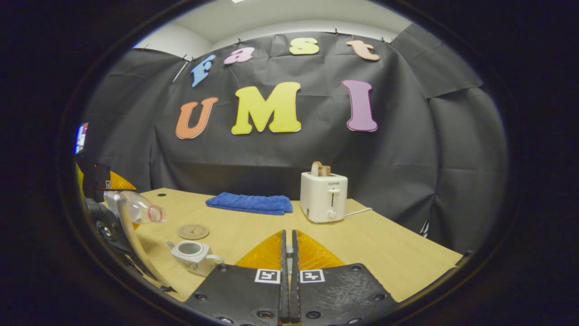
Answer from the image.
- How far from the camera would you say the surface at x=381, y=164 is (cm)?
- 60.4 centimeters
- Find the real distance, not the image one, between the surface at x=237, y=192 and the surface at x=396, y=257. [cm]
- 75.4 centimeters
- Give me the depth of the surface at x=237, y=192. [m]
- 0.764 meters
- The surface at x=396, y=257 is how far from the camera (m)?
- 0.206 meters
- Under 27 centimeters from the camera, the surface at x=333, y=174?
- No
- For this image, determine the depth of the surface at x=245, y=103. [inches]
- 27.4 inches
